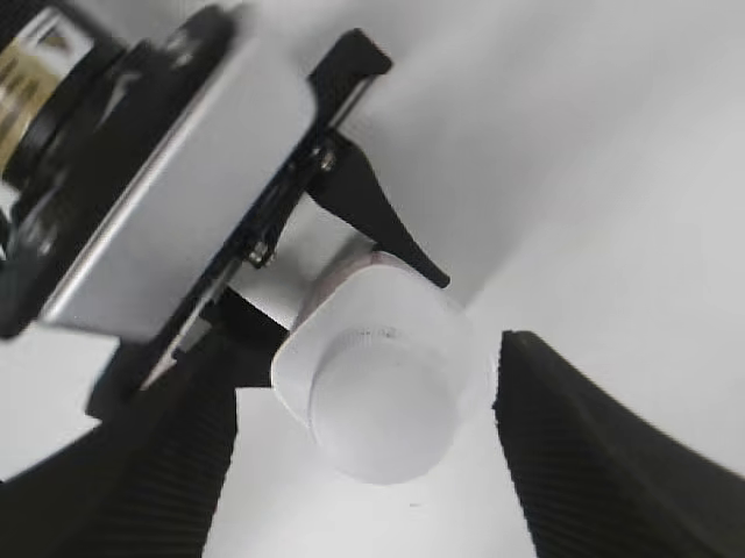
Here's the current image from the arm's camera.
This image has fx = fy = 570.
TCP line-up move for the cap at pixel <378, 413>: right 0.002 m, down 0.019 m
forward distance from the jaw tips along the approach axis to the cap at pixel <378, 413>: 0.011 m
